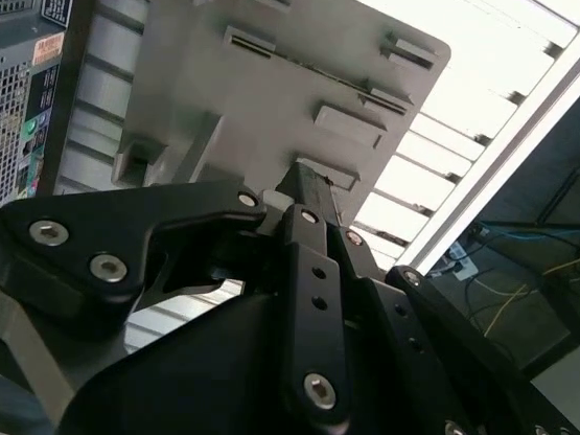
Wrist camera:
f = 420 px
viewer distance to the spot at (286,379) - 0.07 metres
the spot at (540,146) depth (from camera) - 1.20 metres
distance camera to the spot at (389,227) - 0.40 metres
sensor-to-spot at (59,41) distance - 0.28 metres
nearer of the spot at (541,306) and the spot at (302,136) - the spot at (302,136)
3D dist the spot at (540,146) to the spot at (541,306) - 0.65 metres
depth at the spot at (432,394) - 0.08 metres
